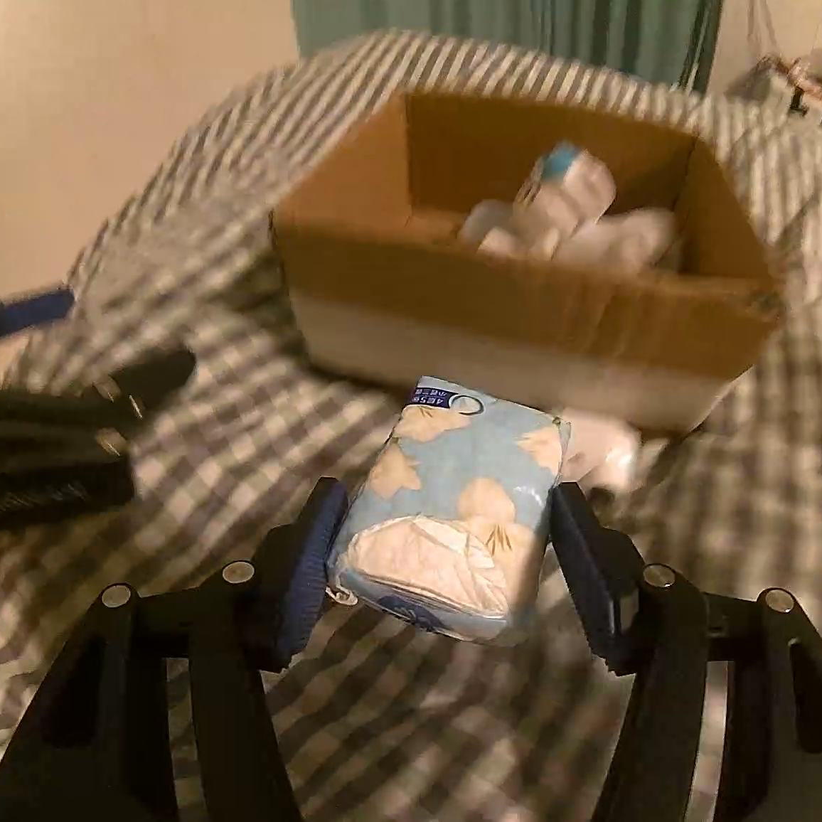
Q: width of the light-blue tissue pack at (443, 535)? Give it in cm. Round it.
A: I'd estimate 5 centimetres.
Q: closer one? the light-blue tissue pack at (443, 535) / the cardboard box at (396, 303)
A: That would be the light-blue tissue pack.
